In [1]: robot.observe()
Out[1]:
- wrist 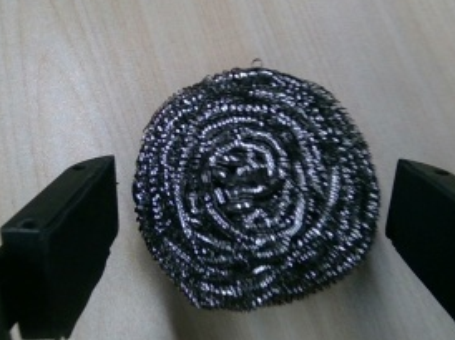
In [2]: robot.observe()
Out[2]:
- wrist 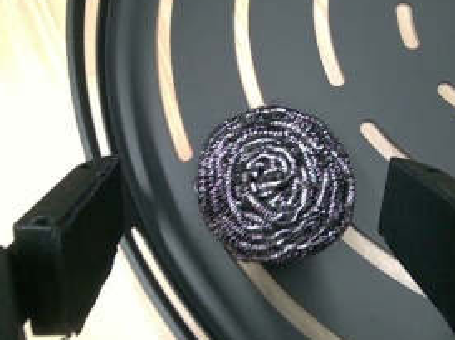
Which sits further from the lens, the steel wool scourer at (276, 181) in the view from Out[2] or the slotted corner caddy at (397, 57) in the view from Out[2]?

the slotted corner caddy

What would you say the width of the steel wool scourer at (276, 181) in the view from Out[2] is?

about 54 mm

